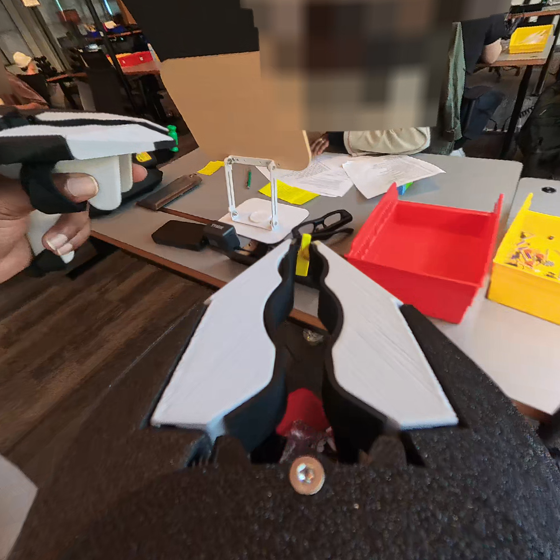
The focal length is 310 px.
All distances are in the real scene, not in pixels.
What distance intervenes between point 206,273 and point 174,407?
668 mm

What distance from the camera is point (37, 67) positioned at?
4.92m

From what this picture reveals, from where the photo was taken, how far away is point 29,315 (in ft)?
6.57

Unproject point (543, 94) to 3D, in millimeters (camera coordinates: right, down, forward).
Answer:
(1724, -1213, 1855)

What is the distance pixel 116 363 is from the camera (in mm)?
1586

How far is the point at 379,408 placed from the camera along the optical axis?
6.5 cm

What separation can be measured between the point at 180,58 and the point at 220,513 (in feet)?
2.55

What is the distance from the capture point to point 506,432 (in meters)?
0.06

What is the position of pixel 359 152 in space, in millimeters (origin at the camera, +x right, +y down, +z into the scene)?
(286, -453, 1066)

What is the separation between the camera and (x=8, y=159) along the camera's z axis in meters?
0.20

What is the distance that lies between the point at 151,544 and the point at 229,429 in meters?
0.02

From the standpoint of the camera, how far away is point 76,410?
1437 mm

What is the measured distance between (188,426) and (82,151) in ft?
0.72

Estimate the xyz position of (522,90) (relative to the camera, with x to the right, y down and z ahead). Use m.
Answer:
(1.802, -1.409, 2.120)

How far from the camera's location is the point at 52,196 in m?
0.23

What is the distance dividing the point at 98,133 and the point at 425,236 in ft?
2.08

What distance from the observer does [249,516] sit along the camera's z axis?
4.8cm

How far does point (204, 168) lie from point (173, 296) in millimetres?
917
